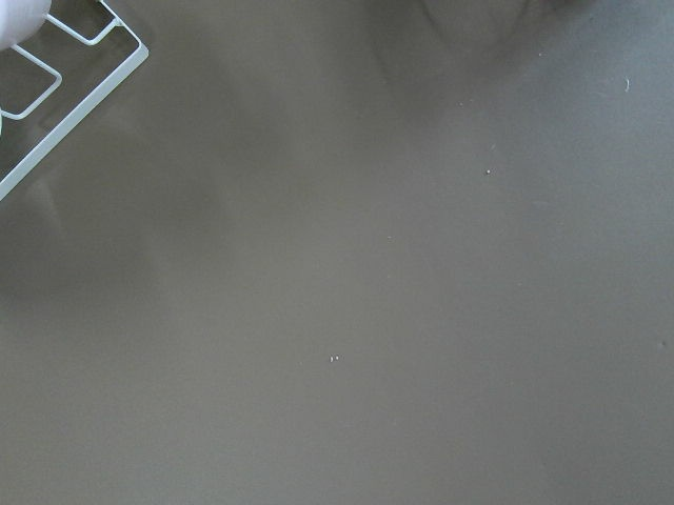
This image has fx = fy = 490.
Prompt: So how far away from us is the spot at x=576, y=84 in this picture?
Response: approx. 35.5 centimetres

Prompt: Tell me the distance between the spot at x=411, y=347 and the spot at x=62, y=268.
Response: approx. 25.7 centimetres

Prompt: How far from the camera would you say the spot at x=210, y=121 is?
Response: approx. 35.3 centimetres

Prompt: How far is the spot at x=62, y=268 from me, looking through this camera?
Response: approx. 35.2 centimetres

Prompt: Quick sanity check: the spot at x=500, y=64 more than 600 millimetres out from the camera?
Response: no

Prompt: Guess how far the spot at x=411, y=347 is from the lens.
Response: approx. 35.3 centimetres

